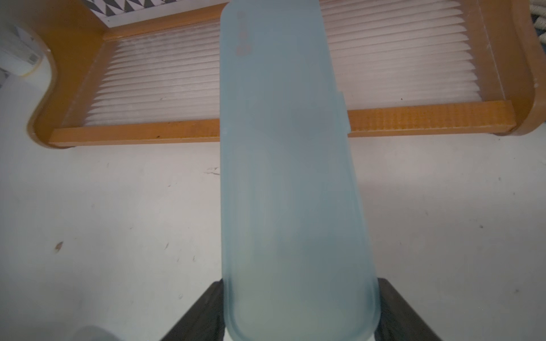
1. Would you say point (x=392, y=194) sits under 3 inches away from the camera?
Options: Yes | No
No
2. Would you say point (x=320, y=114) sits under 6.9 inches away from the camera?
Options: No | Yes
Yes
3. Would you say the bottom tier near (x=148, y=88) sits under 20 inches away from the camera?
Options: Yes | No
Yes
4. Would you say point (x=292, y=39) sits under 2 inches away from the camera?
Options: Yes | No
No
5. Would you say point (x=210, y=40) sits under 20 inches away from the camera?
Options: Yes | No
Yes
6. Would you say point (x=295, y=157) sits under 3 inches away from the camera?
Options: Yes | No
No
